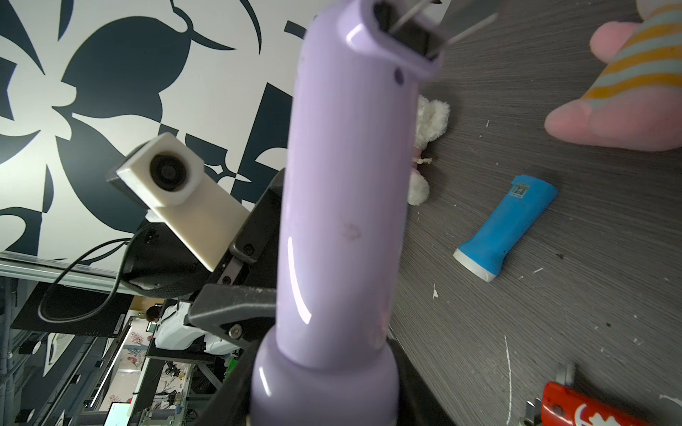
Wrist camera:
farther of the red flashlight at (590, 409) and the surface at (236, 120) ... the surface at (236, 120)
the blue flashlight at (505, 228) distance to camera ... 26.7 centimeters
d(the red flashlight at (590, 409), the surface at (97, 175)) ... 78.6 centimeters
closer one (the surface at (169, 137), the surface at (522, 358)) ... the surface at (169, 137)
the surface at (343, 289) / the blue flashlight at (505, 228) distance ... 28.6 centimeters
Euclidean distance the surface at (169, 137) to the surface at (433, 180) ... 38.8 centimeters
depth offset the surface at (266, 112) relative to the surface at (433, 180) ... 13.7 centimeters
measured depth of the surface at (343, 289) ... 5.9 centimeters
